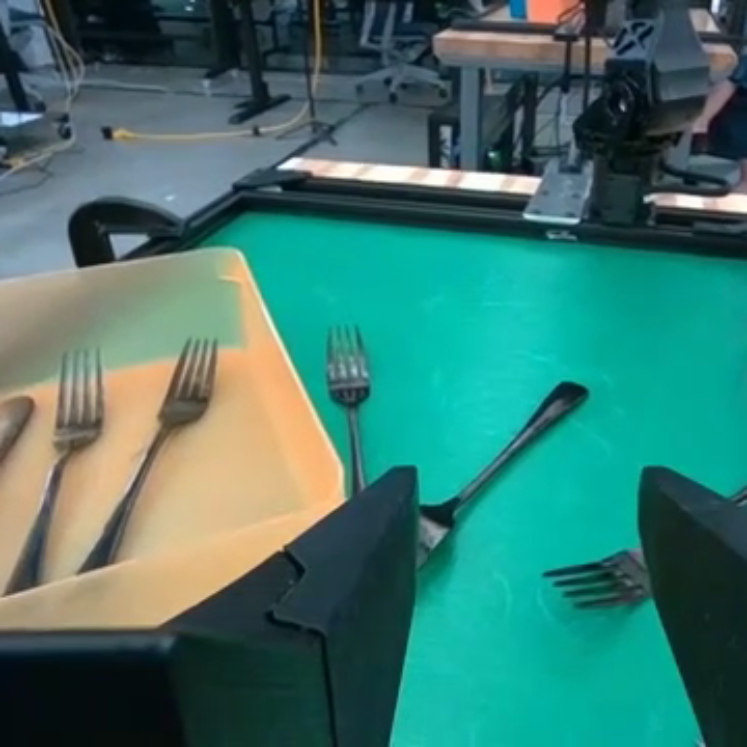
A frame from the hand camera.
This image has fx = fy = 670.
Measured at the fingertips, my distance to the amber tray at (264, 416) is 30 centimetres.
